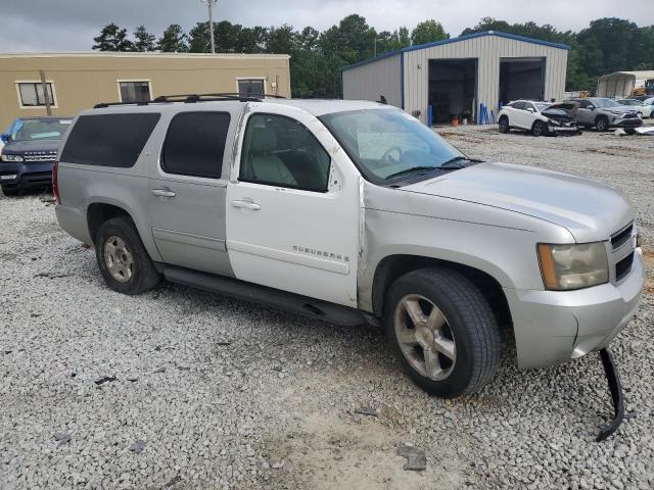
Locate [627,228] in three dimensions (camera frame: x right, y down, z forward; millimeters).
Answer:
(1812, -102, 3324)

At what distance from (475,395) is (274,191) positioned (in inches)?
74.9

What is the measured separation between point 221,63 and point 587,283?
29.5m

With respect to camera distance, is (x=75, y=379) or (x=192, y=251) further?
(x=192, y=251)

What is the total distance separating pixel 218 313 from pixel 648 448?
3336 mm

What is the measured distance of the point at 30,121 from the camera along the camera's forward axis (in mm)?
12602

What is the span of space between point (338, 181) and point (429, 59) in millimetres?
29837

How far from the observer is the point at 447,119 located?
118 feet

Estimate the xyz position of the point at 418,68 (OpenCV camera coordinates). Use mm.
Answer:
(5124, -9875, 30922)

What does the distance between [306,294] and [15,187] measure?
996 cm

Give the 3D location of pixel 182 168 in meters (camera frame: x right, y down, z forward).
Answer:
(-1.19, -0.63, 4.55)

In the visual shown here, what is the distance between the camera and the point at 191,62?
1148 inches

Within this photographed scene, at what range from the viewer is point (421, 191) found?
3320 millimetres

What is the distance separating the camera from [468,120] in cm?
3356

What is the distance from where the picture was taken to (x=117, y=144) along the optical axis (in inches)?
202

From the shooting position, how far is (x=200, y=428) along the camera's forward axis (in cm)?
319

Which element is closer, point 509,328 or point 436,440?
point 436,440

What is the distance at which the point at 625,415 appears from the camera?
312cm

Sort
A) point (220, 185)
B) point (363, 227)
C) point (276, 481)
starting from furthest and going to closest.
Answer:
point (220, 185) > point (363, 227) > point (276, 481)

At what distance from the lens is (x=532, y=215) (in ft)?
9.59

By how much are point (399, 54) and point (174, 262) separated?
28.6 metres

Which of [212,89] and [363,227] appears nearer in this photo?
[363,227]

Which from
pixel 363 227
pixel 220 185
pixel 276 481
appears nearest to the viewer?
pixel 276 481
